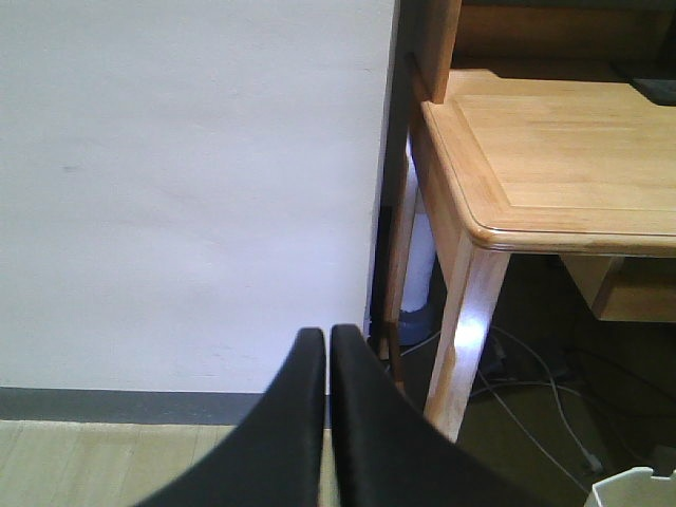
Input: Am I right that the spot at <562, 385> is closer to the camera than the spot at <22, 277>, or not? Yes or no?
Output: No.
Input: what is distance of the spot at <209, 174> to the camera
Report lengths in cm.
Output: Approx. 78.9 cm.
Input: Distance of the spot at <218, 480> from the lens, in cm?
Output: Approx. 6.3 cm.
